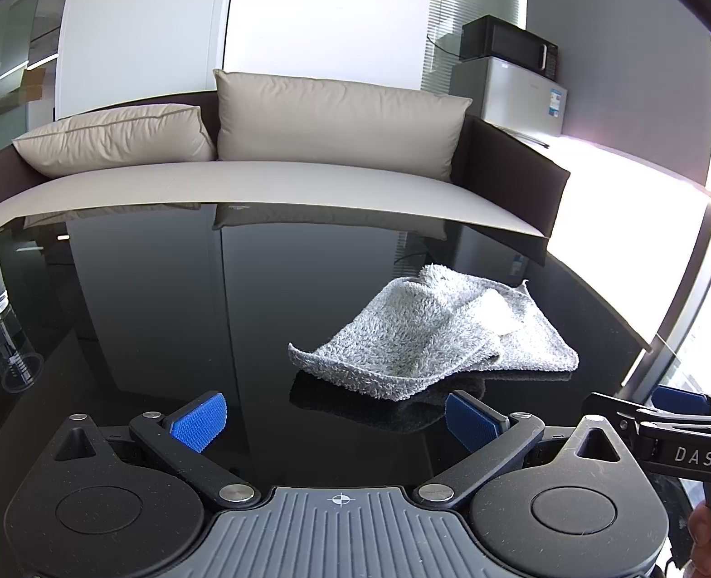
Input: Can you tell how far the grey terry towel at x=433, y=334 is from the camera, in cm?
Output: Roughly 22.8cm.
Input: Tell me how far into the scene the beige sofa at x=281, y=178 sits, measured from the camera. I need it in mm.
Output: Somewhere near 901mm.
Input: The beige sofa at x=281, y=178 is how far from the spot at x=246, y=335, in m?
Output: 0.750m or so.
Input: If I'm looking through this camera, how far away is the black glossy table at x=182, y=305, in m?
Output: 0.272m from the camera.
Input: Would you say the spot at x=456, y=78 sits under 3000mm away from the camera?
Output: Yes
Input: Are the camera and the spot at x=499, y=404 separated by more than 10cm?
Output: Yes
